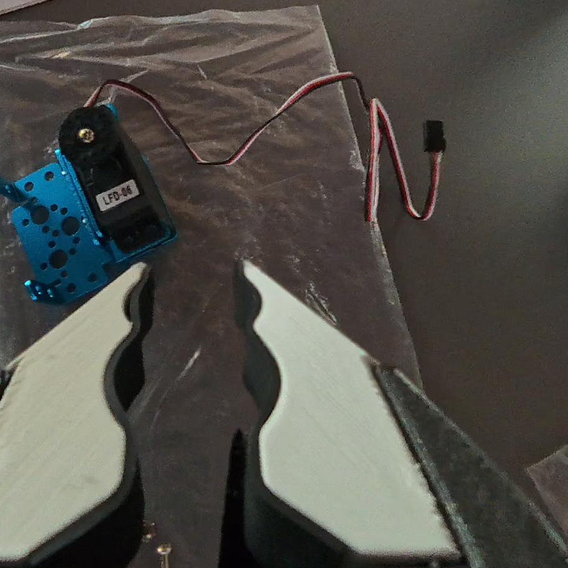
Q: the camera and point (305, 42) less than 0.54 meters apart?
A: Yes.
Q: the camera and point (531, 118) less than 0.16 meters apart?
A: No.
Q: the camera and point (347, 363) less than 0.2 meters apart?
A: Yes.
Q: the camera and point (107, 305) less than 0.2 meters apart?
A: Yes.
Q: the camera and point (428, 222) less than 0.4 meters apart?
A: Yes.
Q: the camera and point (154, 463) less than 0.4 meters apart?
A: Yes.
